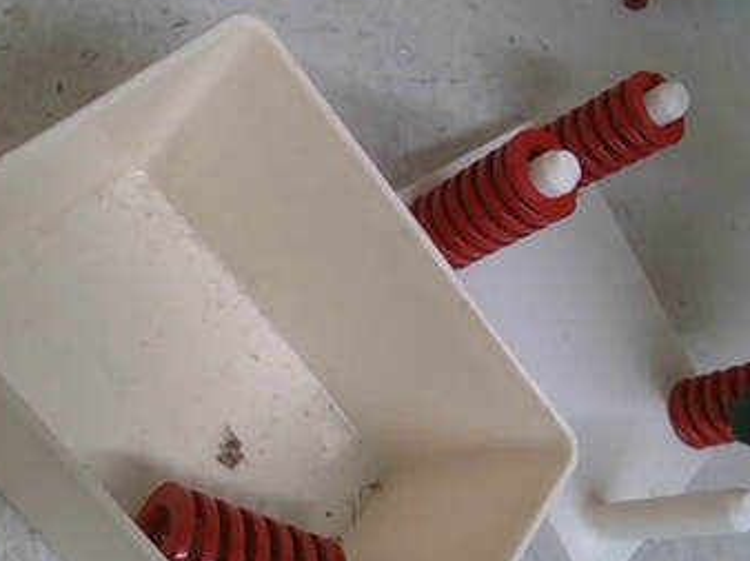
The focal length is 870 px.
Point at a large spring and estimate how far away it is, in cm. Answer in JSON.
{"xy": [491, 202], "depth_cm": 26.8}
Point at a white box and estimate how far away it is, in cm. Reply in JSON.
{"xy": [185, 269], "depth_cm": 25.9}
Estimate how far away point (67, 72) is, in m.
0.26
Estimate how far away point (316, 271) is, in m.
0.24
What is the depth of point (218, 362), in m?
0.26
